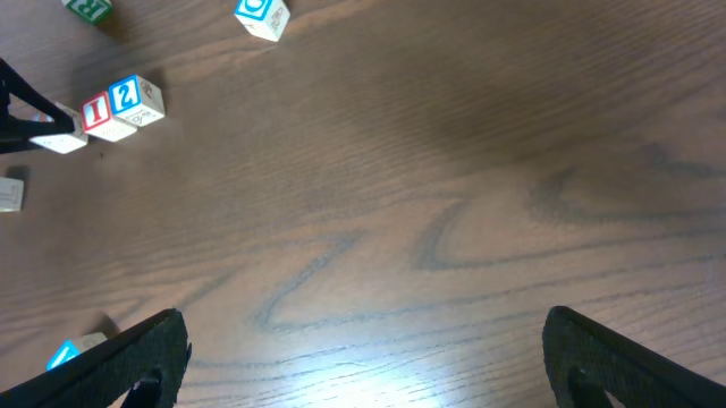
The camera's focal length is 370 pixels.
### Would the robot find the block @ (137, 102) narrow enough for its fingers, which open to 80 mm? Reply YES or NO.
YES

### i want the block @ (137, 102) where the cube @ (109, 128) is. how far left/right, up/down and forward/back in camera terms? A rough figure will do.
left 35 mm / down 19 mm / forward 16 mm

